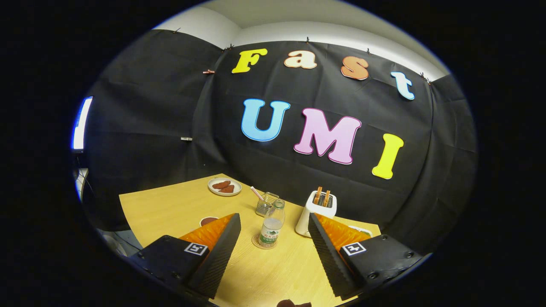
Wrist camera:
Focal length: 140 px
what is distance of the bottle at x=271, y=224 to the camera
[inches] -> ~13.8 inches
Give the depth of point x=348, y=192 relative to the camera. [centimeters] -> ~72.7 centimeters
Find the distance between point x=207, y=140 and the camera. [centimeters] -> ~102.7 centimeters
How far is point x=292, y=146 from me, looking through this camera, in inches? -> ~32.0 inches
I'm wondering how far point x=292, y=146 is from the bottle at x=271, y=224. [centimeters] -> ~55.7 centimeters
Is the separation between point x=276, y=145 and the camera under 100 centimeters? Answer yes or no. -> Yes
